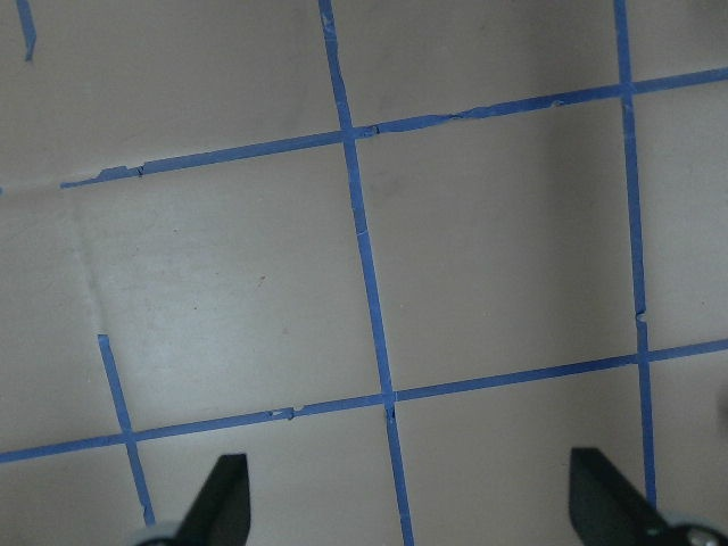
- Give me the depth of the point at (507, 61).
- 0.442 meters
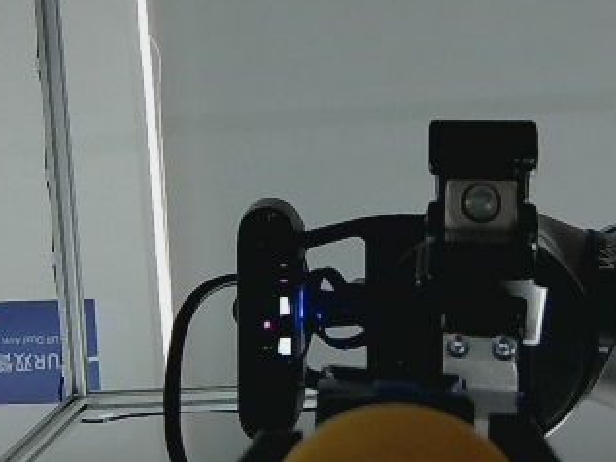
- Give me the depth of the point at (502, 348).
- 0.259 meters
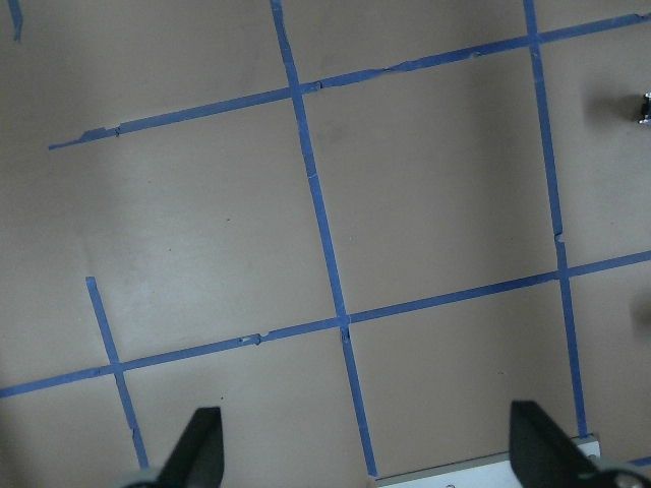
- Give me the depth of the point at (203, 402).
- 0.518 meters
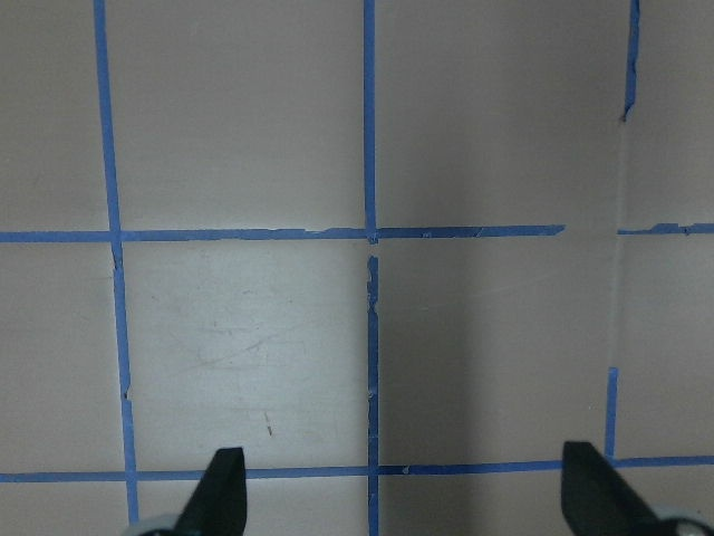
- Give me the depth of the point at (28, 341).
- 0.497 meters
